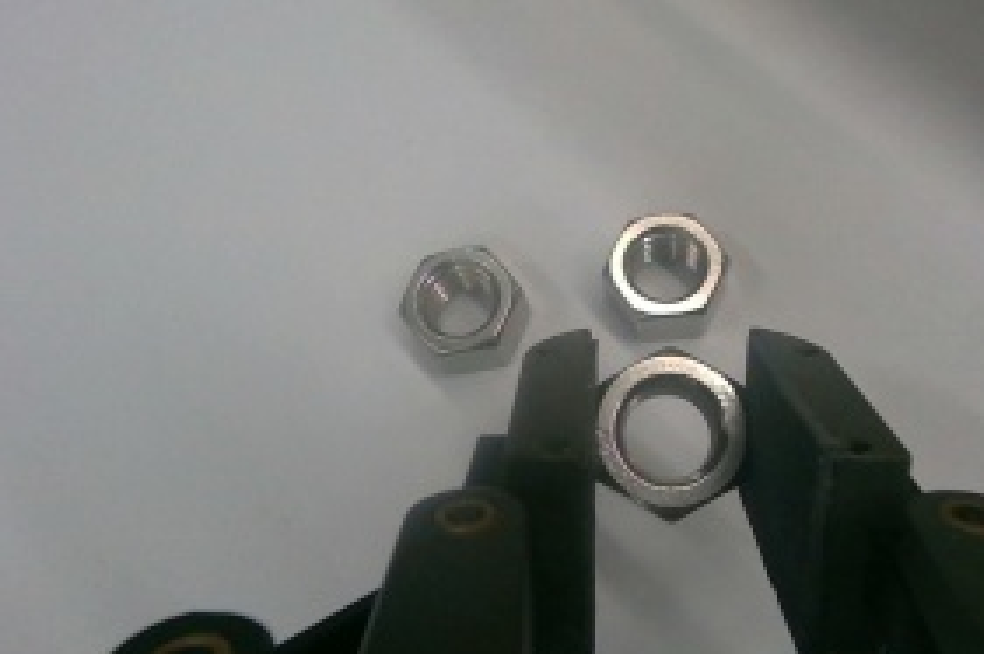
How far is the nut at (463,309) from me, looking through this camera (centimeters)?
I'd estimate 15.0 centimeters.
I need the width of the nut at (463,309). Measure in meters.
About 0.021 meters, judging by the image.
